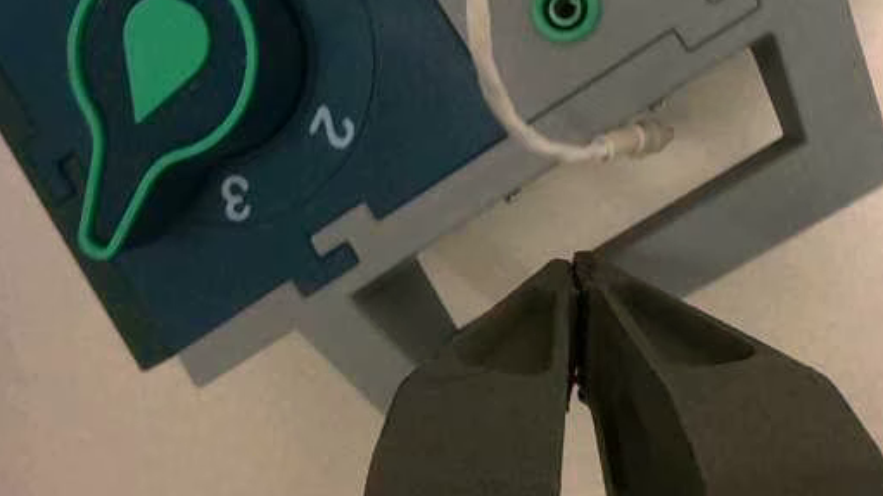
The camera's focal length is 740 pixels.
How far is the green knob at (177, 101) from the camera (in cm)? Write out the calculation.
Actual span ≈ 4.2 cm
Opposite edges: (80, 108), (296, 94)
Apparent span = sqrt((296 - 80)^2 + (108 - 94)^2) = 216 px
Depth = focal length * actual span / apparent span = 740 * 4.2 / 216 = 14.4 cm
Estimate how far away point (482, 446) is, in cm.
7.1
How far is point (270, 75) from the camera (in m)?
0.15
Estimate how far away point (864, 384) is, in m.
0.22
